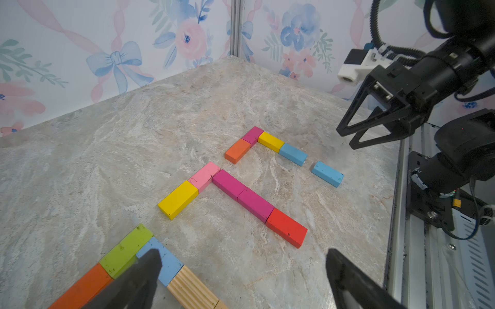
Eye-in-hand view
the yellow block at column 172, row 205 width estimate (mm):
34
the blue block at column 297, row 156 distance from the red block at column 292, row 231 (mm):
163
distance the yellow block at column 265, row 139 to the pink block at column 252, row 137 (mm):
33
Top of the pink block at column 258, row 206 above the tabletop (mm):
16
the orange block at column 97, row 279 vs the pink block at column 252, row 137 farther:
pink block
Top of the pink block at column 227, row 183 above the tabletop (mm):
16
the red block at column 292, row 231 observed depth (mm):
270
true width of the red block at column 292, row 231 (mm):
32
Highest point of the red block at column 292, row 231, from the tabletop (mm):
16
